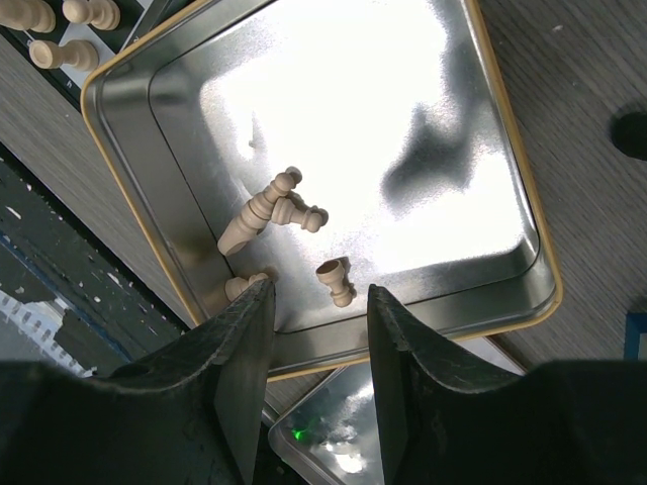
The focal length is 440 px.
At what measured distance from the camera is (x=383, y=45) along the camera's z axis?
0.709 feet

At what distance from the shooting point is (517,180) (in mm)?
222

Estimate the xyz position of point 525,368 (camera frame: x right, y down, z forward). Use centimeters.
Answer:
(12.1, 7.5, 25.9)

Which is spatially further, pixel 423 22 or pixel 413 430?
pixel 423 22

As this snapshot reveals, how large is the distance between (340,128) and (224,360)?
0.178 meters

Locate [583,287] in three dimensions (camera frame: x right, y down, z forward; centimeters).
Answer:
(14.2, 2.5, 23.6)

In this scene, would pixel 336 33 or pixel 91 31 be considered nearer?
pixel 336 33

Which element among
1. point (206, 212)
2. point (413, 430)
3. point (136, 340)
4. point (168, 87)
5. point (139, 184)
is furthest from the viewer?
point (136, 340)

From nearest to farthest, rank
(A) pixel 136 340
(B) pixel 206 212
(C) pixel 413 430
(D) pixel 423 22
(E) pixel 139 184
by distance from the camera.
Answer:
(C) pixel 413 430
(D) pixel 423 22
(E) pixel 139 184
(B) pixel 206 212
(A) pixel 136 340

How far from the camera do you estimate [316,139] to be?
242mm

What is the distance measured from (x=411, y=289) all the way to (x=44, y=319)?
30.4 cm

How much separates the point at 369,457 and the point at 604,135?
10.23 inches

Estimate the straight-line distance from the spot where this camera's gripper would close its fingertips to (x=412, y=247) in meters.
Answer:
0.115

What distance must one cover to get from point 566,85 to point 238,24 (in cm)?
16.8

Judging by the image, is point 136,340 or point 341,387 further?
point 136,340

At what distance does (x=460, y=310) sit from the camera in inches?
9.08

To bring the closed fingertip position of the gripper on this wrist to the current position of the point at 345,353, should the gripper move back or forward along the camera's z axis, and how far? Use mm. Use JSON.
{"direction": "forward", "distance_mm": 90}

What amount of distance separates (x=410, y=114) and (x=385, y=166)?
0.098 feet

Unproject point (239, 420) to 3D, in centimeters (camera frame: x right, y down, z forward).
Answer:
(-1.8, 3.7, 9.2)

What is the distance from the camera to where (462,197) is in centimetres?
23.3

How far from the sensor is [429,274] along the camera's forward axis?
0.254m

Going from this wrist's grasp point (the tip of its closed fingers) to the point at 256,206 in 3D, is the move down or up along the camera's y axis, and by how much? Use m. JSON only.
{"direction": "up", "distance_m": 0.038}

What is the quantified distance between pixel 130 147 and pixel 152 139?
22mm

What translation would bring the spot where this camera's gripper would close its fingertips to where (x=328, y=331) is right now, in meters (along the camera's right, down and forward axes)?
(0.005, 0.039, 0.126)

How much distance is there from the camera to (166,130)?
264mm

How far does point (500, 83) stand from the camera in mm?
163

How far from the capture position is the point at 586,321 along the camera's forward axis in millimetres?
242
